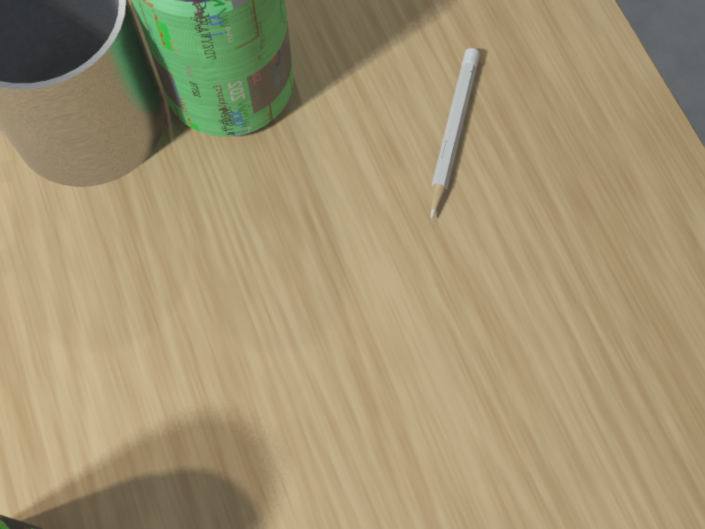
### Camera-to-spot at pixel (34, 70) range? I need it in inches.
The spot at pixel (34, 70) lies at roughly 20.5 in from the camera.

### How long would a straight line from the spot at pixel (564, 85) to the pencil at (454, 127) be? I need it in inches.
Going straight from the spot at pixel (564, 85) to the pencil at (454, 127) covers 2.8 in.

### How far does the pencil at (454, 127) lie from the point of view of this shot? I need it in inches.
The pencil at (454, 127) has a depth from the camera of 20.0 in.

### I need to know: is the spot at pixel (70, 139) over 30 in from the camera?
no

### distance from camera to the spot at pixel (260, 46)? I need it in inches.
Seen from the camera, the spot at pixel (260, 46) lies at a depth of 17.6 in.

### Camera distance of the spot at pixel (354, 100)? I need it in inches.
The spot at pixel (354, 100) lies at roughly 20.7 in from the camera.

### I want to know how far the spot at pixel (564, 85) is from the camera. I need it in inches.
From the viewpoint of this photo, the spot at pixel (564, 85) is 20.8 in away.

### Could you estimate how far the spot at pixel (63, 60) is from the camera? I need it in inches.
Relative to the camera, the spot at pixel (63, 60) sits at a depth of 20.9 in.

